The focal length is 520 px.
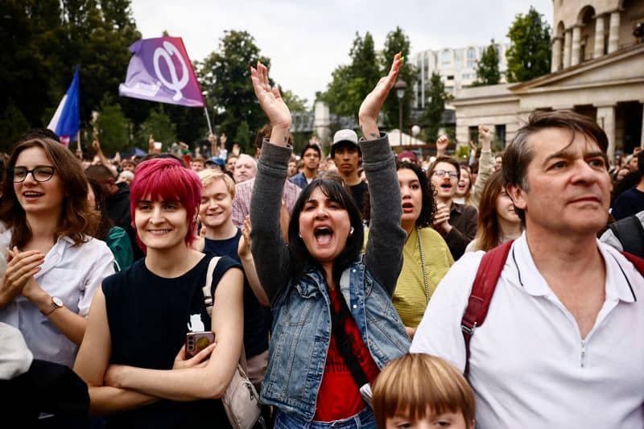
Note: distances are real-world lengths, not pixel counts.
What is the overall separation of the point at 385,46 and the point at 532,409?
52979 mm

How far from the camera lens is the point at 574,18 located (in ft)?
114

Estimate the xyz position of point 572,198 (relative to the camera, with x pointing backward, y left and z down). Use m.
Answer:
(-1.89, -0.91, -0.06)

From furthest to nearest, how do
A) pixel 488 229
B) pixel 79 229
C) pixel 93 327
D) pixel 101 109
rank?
pixel 101 109 → pixel 488 229 → pixel 79 229 → pixel 93 327

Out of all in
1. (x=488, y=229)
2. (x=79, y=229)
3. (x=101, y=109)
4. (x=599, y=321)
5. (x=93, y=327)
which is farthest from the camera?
(x=101, y=109)

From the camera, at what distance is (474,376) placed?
2.00m

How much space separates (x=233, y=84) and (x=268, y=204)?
182 ft

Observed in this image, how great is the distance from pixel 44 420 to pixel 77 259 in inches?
32.5

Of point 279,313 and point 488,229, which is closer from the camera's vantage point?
point 279,313

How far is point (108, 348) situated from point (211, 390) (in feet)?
1.79

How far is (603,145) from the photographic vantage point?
6.66 feet

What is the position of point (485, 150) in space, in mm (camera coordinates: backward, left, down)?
(-6406, -2011, -781)

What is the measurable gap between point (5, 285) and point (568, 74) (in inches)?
1228

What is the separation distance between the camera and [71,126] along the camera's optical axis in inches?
488

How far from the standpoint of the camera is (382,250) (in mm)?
2719

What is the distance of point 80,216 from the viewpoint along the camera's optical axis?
9.87ft

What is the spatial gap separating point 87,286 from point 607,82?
97.0ft

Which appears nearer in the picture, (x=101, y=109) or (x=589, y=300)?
(x=589, y=300)

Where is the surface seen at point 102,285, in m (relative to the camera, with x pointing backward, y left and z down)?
(-2.46, 1.04, 0.33)

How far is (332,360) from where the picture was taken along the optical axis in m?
2.49

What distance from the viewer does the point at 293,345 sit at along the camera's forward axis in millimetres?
2494

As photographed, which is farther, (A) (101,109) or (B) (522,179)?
(A) (101,109)

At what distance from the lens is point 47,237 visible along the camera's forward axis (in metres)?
2.98
